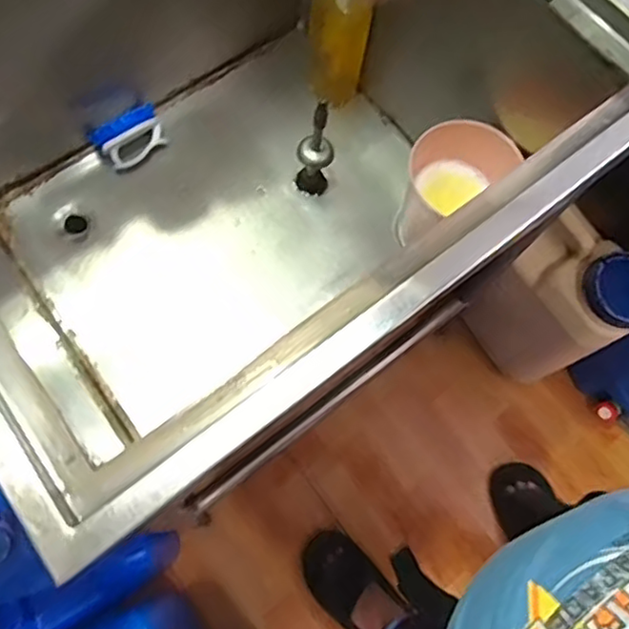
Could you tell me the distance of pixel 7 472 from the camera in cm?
44.4

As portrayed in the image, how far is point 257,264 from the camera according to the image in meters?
0.970

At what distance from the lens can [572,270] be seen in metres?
1.096

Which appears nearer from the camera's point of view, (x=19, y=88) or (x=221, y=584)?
(x=19, y=88)

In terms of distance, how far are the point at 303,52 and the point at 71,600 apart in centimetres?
90.1

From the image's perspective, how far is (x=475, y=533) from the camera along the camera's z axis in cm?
136.4

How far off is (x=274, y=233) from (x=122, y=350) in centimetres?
28.9

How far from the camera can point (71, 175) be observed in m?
0.999

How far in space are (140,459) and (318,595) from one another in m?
0.878

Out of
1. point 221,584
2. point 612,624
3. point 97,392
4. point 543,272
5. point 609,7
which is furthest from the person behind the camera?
point 221,584

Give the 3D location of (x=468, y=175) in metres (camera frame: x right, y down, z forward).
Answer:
(0.216, -0.198, 0.886)

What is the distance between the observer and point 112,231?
0.976 m

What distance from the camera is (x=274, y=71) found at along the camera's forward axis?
3.393 feet

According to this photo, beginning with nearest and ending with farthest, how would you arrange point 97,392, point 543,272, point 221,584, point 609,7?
point 609,7 < point 97,392 < point 543,272 < point 221,584

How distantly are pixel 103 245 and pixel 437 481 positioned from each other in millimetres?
860

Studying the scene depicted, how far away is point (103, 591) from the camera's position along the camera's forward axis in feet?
2.874

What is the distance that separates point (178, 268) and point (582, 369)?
35.39 inches

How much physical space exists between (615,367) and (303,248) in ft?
2.263

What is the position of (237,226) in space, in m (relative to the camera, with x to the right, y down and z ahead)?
(-0.122, -0.142, 0.983)

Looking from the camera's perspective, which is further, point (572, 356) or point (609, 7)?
point (572, 356)

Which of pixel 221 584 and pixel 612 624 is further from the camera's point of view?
pixel 221 584

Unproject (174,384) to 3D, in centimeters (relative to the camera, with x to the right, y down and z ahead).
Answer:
(-20.2, 9.8, 90.8)

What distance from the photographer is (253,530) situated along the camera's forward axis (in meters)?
1.299
